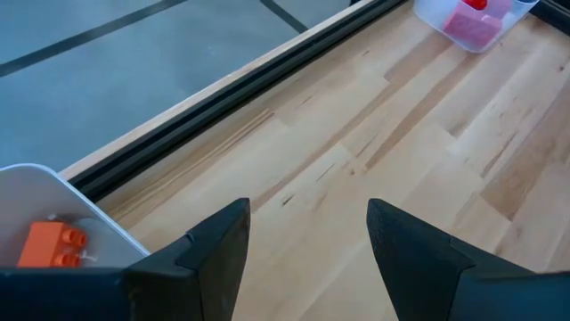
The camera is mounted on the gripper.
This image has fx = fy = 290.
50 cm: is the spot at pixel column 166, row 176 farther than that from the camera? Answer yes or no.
No
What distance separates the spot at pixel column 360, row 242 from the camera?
It's 26.1 cm away.
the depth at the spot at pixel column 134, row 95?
Approximately 129.3 cm.
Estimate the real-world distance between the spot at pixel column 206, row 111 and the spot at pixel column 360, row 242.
Approximately 19.6 cm.
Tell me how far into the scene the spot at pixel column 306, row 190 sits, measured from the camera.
I'd say 27.7 cm.
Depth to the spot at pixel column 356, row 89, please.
It's roughly 34.6 cm from the lens.
